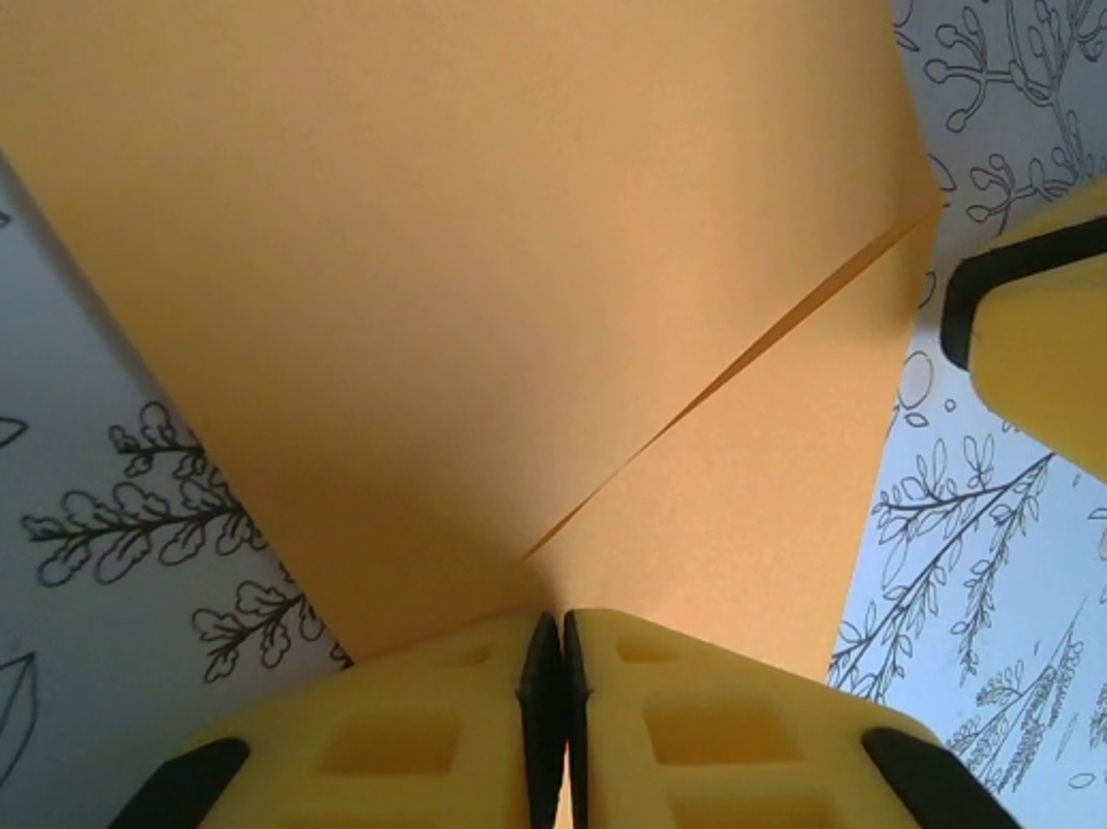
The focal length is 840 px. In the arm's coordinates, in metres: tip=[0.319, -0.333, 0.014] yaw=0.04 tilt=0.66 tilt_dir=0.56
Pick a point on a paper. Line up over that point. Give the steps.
Paper: pixel (381, 116)
Going straight down, the gripper lands at: (550, 643)
Offset right in the picture ~ -0.018 m
Offset up in the picture ~ 0.057 m
Picture right, in the arm's axes = (cos(yaw), sin(yaw)) = (cos(0.04), sin(0.04)) = (0.999, 0.040)
Picture up, in the arm's axes = (-sin(yaw), cos(yaw)) = (-0.040, 0.999)
Move = offset right * picture right + offset up * picture up = -0.018 * (0.999, 0.040) + 0.057 * (-0.040, 0.999) = (-0.020, 0.056) m
New position = tip + move = (0.319, -0.333) + (-0.020, 0.056) = (0.299, -0.277) m
Distance to move = sqrt((-0.020)**2 + 0.056**2) = 0.059 m
Lined up before the move (within 0.02 m)? 0.059 >= 0.02, so no
